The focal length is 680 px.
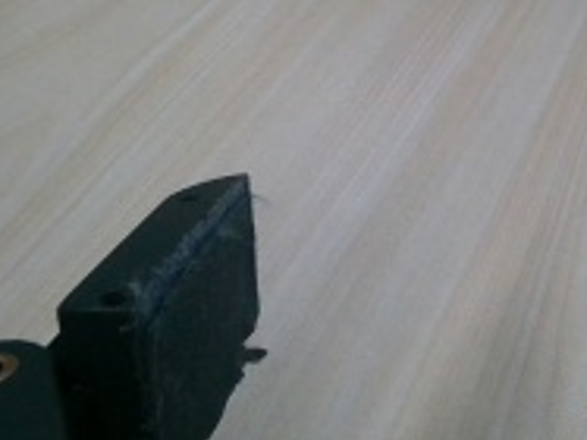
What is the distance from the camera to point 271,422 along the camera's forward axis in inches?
6.28

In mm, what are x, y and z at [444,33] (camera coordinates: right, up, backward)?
(53, 66, -233)

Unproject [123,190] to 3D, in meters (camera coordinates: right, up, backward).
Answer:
(-0.045, 0.009, -0.201)

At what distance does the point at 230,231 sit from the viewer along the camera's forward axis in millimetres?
91

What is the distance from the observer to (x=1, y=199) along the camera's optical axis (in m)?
0.203

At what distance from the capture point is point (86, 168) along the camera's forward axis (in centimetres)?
20.7

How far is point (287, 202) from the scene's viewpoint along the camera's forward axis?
7.68 inches

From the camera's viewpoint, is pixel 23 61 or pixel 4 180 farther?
pixel 23 61

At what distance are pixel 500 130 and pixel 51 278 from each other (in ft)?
0.431

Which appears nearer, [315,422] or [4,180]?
[315,422]

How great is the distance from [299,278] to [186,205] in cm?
9.2

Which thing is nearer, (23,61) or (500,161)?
(500,161)

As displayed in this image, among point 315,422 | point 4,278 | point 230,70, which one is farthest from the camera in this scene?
point 230,70

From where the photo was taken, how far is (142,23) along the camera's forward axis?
0.798 ft

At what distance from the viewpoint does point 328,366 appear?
166mm

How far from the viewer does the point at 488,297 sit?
172 millimetres

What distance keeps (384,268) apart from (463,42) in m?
0.096

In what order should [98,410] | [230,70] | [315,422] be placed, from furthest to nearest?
[230,70] → [315,422] → [98,410]

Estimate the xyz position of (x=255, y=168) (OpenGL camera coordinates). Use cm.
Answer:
(-1.0, 1.5, -20.3)

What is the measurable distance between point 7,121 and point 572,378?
0.176 metres

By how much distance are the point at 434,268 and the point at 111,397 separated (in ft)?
0.389

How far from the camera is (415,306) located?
172 millimetres
